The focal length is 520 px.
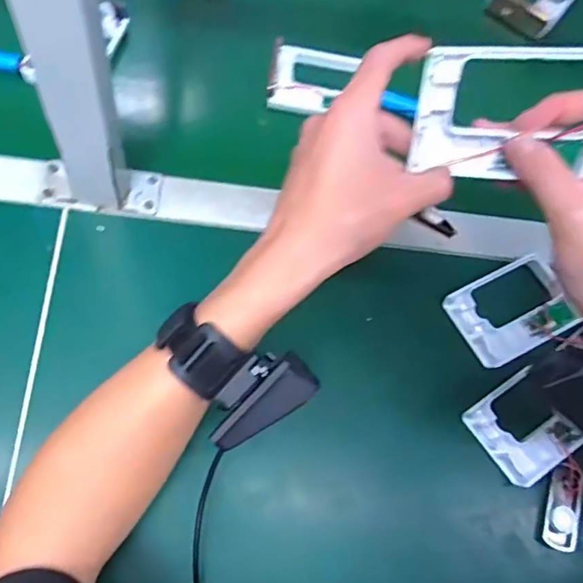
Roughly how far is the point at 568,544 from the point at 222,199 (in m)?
0.376

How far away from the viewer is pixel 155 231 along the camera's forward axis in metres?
0.434

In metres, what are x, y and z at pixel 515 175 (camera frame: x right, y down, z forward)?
(0.123, -0.063, 0.330)

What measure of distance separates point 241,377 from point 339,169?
0.124 metres

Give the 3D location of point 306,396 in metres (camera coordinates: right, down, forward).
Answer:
(0.006, 0.062, 0.298)

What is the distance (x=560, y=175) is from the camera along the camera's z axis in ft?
1.025

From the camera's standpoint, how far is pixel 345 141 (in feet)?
0.940

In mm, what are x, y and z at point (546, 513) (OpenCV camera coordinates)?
(183, 167, 404)

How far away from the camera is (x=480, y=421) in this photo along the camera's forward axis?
0.417 m

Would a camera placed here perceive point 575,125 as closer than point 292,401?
No

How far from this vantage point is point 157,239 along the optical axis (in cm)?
43.6

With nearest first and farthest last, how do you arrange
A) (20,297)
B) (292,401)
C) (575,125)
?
(292,401) < (575,125) < (20,297)

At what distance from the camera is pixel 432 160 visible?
0.339 m

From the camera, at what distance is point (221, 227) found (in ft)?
1.437

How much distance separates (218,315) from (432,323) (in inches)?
9.33

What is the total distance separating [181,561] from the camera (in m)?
0.316

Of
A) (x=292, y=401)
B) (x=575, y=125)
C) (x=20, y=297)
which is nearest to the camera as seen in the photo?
(x=292, y=401)

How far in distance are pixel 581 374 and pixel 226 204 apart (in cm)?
28.5

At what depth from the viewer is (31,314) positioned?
0.398 metres

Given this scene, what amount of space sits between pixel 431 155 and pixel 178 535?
284 mm

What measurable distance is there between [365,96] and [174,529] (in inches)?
10.99
